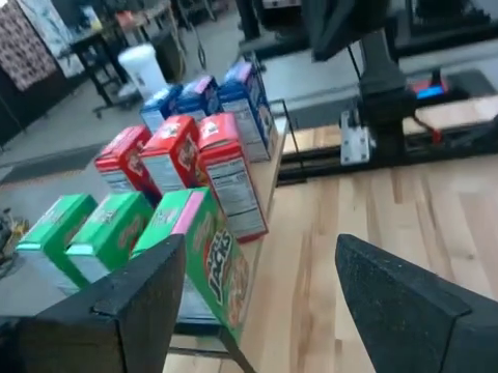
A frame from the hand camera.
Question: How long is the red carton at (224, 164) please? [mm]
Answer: About 140 mm.

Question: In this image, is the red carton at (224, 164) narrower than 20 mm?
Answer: No.

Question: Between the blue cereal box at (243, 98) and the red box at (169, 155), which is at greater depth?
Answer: The blue cereal box.

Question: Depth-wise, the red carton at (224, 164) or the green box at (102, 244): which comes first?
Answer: The green box.

